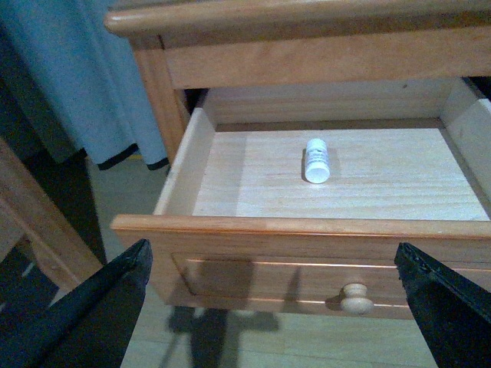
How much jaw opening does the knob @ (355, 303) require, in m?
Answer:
0.020 m.
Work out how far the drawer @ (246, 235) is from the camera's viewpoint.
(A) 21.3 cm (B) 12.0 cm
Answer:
A
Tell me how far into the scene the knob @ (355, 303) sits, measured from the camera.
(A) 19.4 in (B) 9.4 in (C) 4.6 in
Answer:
B
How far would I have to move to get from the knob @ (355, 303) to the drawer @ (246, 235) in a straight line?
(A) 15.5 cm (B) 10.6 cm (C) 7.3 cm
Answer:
B
